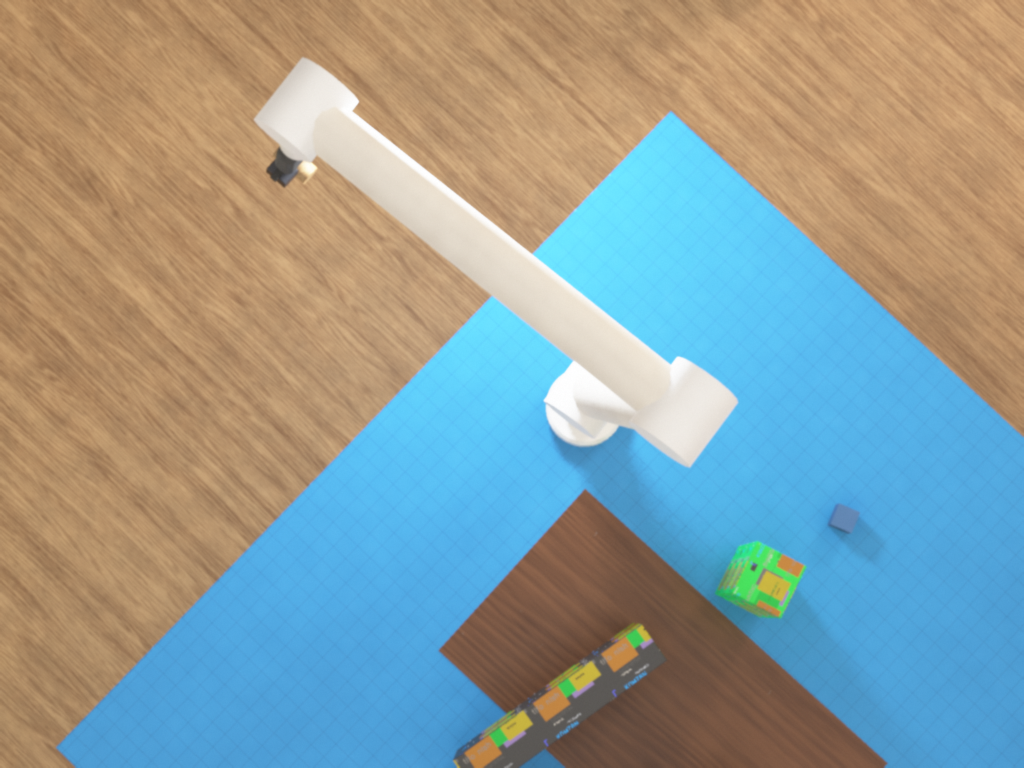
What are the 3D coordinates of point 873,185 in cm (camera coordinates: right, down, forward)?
(64.1, -35.2, 348.3)

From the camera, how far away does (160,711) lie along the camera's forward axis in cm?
260.4

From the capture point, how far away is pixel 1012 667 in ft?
8.56

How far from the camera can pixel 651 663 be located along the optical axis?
2.43 meters

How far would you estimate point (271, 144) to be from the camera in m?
3.49

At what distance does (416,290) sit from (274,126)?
135.4 centimetres

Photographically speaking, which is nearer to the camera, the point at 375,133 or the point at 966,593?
the point at 375,133

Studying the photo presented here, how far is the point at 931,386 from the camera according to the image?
2652 millimetres

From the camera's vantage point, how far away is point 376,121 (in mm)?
3497

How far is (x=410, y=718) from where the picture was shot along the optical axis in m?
2.60

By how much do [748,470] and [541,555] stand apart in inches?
11.84

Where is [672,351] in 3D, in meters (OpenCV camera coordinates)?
(0.217, -0.044, 2.658)

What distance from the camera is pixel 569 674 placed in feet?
8.09

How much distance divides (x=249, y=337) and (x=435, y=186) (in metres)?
1.41

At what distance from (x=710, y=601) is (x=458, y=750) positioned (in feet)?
1.27

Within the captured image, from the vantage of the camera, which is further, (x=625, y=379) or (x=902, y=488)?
(x=902, y=488)

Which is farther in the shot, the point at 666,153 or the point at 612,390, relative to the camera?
the point at 666,153

